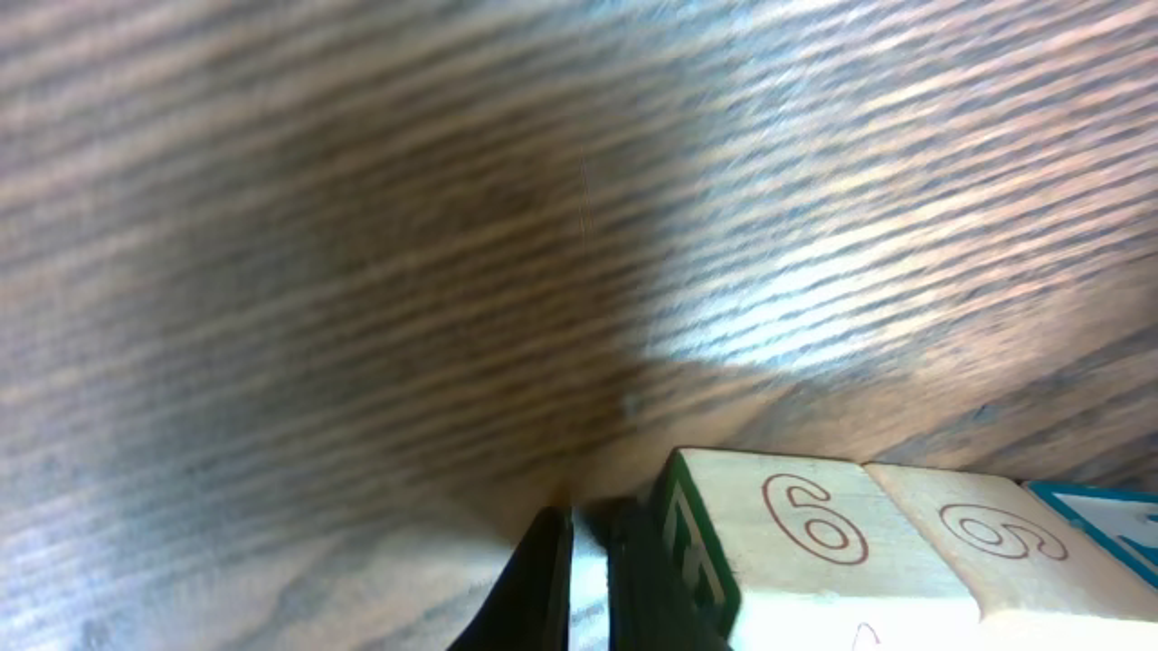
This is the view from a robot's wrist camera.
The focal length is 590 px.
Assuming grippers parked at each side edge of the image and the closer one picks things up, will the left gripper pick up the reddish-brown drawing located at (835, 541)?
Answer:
no
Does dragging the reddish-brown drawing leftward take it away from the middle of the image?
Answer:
no
